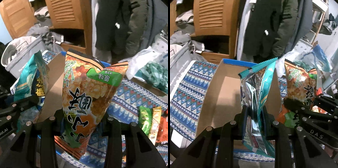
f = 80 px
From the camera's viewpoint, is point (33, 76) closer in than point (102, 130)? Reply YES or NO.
NO

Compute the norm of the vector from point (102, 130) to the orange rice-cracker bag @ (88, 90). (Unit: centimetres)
4

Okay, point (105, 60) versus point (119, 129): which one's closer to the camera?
point (119, 129)

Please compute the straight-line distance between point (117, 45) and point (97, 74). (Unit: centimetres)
49

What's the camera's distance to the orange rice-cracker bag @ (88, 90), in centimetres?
7

